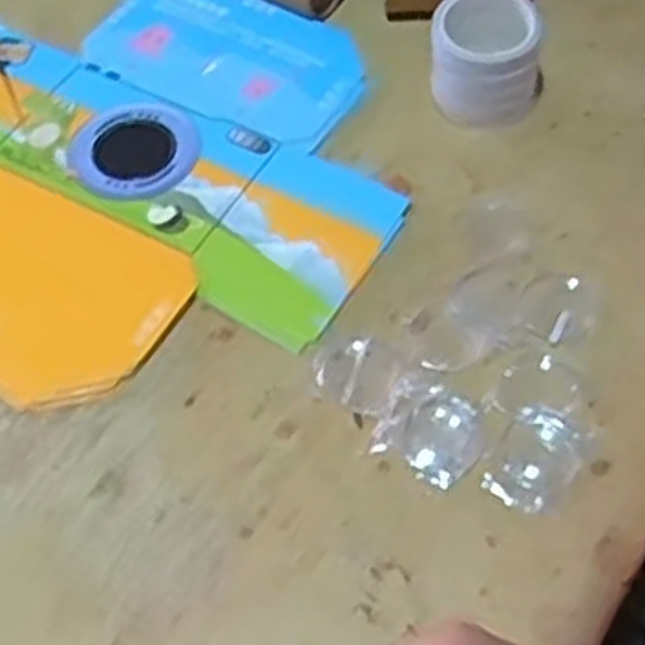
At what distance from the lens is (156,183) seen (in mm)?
460

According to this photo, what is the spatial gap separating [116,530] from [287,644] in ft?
0.246

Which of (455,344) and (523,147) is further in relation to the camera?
(523,147)

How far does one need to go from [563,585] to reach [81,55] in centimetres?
32.6

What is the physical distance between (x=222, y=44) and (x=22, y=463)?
216mm

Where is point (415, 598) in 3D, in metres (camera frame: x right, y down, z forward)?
(0.033, 0.094, 0.368)

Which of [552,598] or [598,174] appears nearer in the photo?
[552,598]

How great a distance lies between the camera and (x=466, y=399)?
0.398 m

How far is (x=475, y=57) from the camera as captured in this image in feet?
1.435

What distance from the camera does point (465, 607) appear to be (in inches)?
14.42

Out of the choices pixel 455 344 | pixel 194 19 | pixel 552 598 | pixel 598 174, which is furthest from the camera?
pixel 194 19

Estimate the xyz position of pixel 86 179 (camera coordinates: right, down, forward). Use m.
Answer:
(-0.101, -0.062, 0.462)

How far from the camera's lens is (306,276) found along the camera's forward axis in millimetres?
432

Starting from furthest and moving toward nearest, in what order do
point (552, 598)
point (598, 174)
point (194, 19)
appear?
1. point (194, 19)
2. point (598, 174)
3. point (552, 598)

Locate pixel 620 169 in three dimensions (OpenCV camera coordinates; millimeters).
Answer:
(133, -68, 454)

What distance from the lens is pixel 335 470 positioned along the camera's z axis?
0.394 metres

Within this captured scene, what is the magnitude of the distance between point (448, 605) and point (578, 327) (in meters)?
0.119

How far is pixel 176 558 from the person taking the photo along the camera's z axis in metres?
0.380

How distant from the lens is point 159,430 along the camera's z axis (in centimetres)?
40.8

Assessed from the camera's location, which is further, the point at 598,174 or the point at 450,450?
the point at 598,174

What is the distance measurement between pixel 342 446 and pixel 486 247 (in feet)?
0.339

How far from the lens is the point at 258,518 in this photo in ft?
1.270

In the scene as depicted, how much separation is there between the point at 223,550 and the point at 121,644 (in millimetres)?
44
